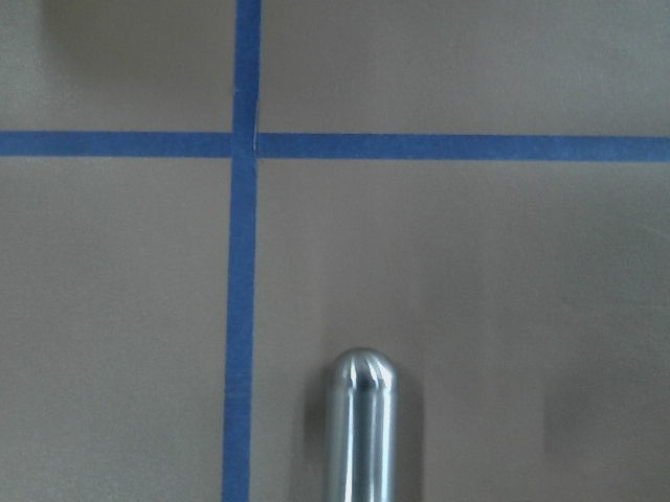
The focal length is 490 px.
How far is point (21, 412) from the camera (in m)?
0.176
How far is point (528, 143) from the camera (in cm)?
18.2
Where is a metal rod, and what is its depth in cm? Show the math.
Pixel: (363, 379)
Edge pixels: (326, 424), (393, 426)
Size in pixels = √((393 − 326)² + (426 − 424)²) = 67 px
Actual size ≈ 2.3 cm
Depth = focal length × actual size / size in pixels = 490 × 2.3 / 67 = 16.8 cm
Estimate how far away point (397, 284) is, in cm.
17.9
